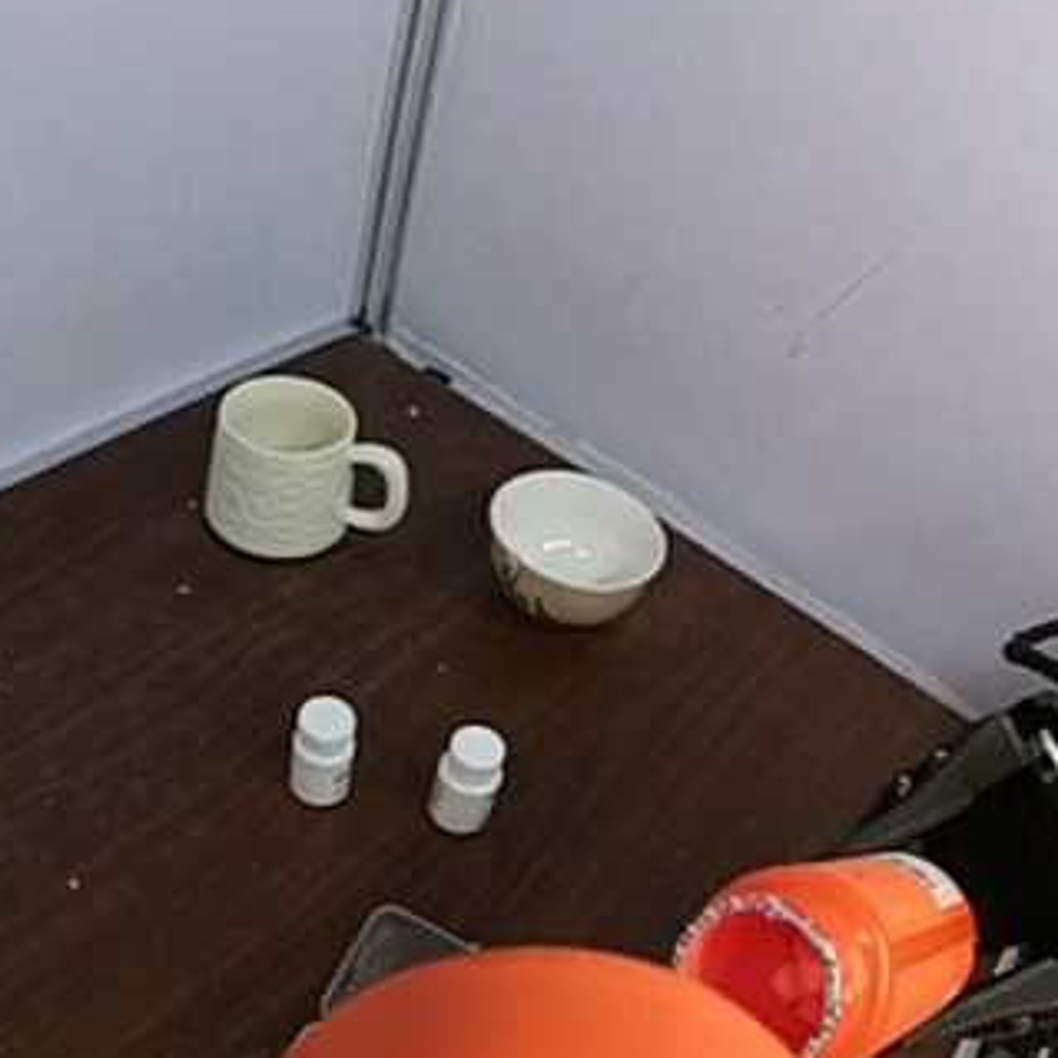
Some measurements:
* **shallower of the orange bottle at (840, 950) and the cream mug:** the orange bottle
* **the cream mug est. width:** 13 cm
